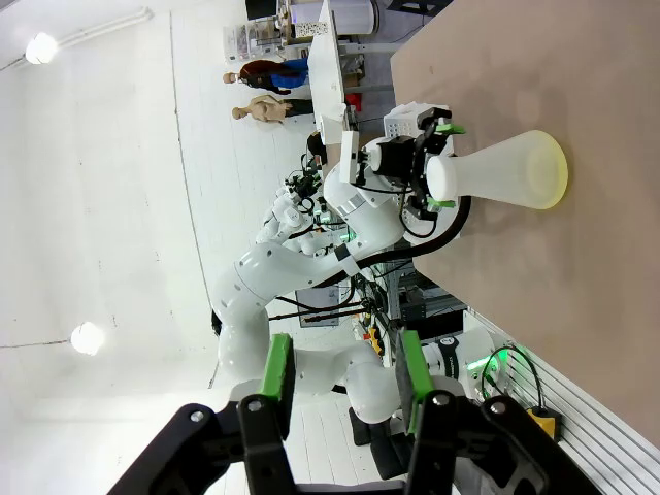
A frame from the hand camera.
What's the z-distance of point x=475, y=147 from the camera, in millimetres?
606mm.
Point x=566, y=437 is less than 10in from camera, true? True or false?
False.
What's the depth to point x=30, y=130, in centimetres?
386.0cm.
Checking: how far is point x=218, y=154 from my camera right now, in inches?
176.6in.
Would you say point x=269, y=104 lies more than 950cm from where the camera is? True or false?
False.
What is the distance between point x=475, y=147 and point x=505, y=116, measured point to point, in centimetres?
11.1cm.
